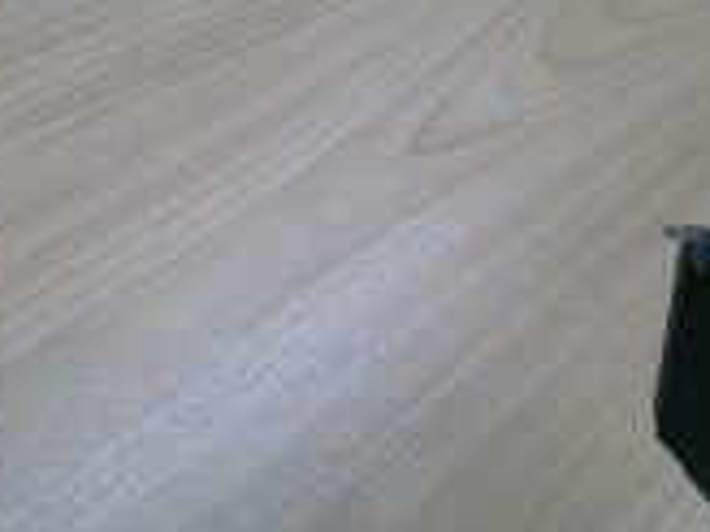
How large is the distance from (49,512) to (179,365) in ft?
0.11

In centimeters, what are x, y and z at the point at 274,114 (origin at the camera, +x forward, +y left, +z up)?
(19.9, 1.7, 3.2)

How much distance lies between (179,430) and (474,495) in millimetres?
47

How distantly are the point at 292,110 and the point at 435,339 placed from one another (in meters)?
0.06

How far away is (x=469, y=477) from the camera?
152 mm

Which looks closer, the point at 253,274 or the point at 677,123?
the point at 253,274

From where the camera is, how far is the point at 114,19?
8.32 inches

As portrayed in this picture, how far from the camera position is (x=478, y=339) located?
0.17 meters

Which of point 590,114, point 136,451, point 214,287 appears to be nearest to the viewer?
point 136,451

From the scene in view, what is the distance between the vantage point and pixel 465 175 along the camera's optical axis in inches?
7.71

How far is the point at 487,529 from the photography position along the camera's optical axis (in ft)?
0.48

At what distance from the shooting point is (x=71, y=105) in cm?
19.1

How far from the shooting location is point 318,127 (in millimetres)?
198

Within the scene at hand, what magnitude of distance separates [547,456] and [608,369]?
0.02 m

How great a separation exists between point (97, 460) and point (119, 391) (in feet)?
0.04

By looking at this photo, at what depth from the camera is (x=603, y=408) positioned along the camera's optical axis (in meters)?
0.17

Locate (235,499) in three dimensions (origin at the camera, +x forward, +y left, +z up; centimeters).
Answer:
(14.3, 1.8, -3.5)

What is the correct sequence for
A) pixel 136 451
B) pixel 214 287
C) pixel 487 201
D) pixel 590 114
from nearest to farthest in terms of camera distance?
1. pixel 136 451
2. pixel 214 287
3. pixel 487 201
4. pixel 590 114

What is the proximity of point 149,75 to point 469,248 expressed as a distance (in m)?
0.08

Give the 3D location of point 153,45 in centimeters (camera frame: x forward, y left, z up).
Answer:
(20.7, 4.6, 5.0)

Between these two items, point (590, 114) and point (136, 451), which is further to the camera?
point (590, 114)

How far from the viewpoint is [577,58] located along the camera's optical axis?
22.8 centimetres

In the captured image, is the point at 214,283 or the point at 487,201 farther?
the point at 487,201
